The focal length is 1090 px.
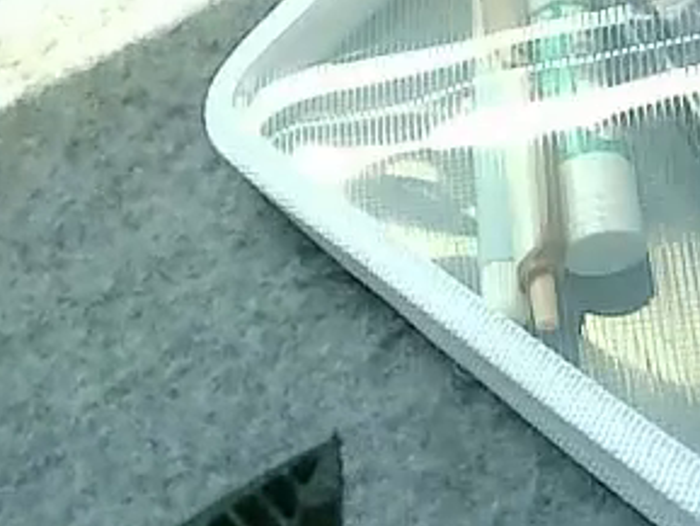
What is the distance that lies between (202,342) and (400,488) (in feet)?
0.223

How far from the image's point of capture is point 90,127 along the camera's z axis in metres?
0.331

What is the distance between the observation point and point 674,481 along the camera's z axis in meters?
0.208

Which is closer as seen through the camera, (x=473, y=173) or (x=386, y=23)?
(x=473, y=173)

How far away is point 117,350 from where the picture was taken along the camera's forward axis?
0.944 feet

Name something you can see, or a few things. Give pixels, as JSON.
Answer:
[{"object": "green band", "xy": [558, 44]}]

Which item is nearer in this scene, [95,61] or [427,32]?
[427,32]

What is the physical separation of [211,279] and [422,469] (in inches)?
3.17

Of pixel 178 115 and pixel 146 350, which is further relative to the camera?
pixel 178 115

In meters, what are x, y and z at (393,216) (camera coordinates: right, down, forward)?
(0.011, -0.011, 0.272)

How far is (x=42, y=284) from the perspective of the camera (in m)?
0.306

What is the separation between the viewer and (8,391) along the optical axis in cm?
29.2

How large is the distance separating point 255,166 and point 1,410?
0.308 ft

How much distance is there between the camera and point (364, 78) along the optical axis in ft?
0.965

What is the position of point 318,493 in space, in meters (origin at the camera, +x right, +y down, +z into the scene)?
(-0.004, 0.026, 0.121)

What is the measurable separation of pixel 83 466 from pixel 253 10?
0.146 metres

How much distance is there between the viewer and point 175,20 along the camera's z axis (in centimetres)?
34.3

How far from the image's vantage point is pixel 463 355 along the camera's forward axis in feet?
0.820
